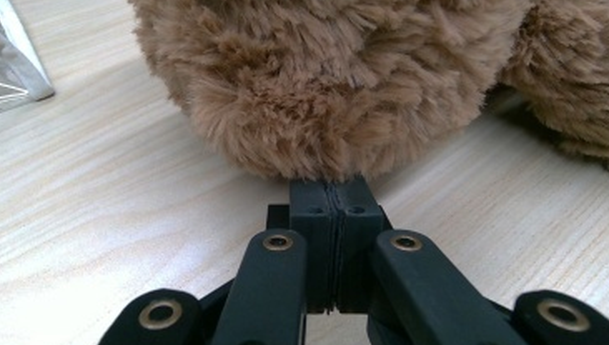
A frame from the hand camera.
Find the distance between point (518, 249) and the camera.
5.2 inches.
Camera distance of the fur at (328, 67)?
3.5 inches.
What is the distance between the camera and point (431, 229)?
5.4 inches.
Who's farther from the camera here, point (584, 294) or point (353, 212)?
Point (584, 294).
